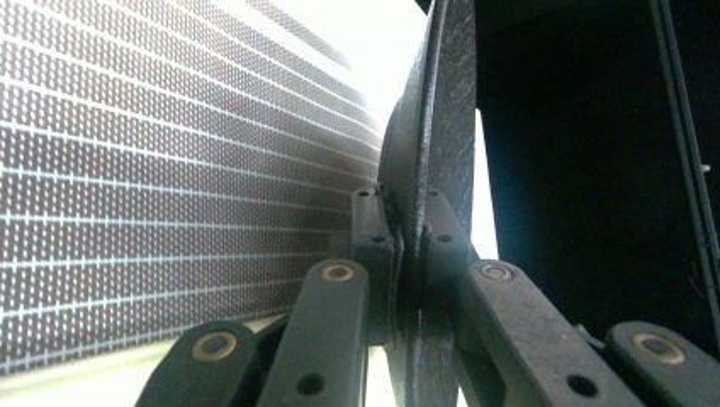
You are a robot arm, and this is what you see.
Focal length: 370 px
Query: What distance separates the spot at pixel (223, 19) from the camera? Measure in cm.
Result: About 16.8 cm.
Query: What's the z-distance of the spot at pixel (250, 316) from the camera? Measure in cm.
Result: 15.8 cm, roughly.
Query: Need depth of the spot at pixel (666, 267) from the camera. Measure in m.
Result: It's 0.954 m away.
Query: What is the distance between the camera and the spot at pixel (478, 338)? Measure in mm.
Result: The spot at pixel (478, 338) sits about 68 mm away.
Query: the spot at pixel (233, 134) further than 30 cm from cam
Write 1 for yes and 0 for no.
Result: 0
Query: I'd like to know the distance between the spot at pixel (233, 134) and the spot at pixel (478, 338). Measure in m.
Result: They're about 0.135 m apart.
